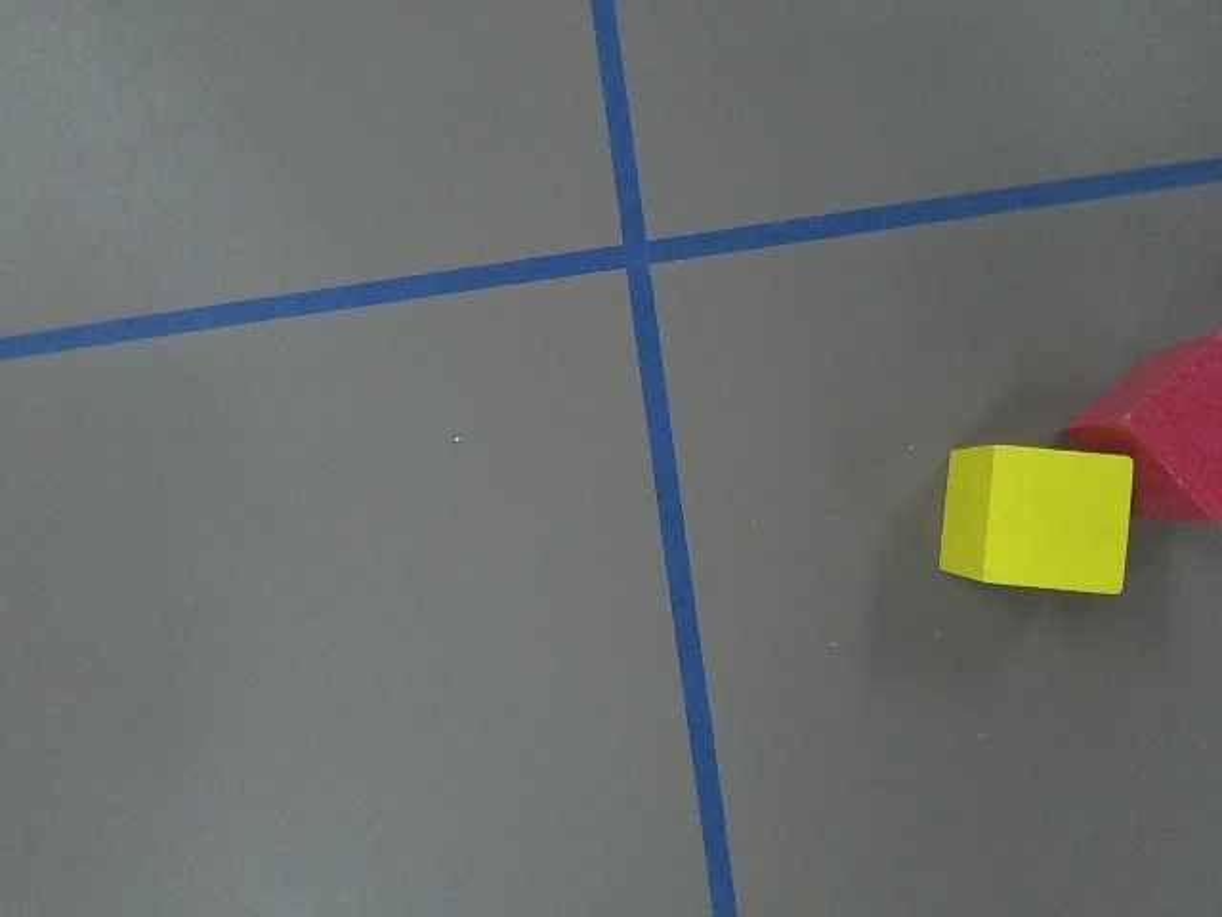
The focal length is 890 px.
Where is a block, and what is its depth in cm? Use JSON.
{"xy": [1037, 516], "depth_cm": 31.3}
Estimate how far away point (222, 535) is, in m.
0.383
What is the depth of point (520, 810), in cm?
37.4
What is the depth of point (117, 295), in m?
0.387
